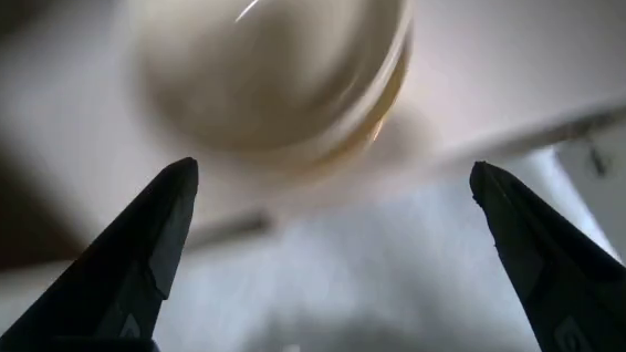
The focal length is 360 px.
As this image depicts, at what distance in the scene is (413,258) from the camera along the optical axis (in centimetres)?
61.3

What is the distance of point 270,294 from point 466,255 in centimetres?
36.6

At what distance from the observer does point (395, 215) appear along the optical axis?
0.627 meters

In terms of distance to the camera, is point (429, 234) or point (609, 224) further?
point (429, 234)

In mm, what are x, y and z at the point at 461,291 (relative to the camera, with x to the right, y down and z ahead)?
(241, 188, 584)

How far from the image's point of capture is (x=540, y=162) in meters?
0.550

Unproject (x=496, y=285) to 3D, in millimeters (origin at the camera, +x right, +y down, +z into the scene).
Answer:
(288, 172, 567)

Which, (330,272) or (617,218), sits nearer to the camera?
(617,218)

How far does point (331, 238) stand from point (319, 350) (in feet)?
0.682

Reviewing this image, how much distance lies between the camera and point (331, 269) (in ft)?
2.171

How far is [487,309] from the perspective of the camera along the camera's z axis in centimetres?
57.0

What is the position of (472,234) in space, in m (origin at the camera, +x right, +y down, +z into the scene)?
(0.257, 0.094, 0.582)

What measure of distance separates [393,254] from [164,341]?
536mm

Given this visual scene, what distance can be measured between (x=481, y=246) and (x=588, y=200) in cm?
19.0

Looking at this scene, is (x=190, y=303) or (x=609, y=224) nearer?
(x=609, y=224)

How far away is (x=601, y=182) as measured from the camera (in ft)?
1.192

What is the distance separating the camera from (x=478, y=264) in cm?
57.8

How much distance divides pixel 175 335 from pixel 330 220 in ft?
1.421

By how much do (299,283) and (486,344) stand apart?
32.7cm

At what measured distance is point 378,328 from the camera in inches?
24.68

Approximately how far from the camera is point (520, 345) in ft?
1.812
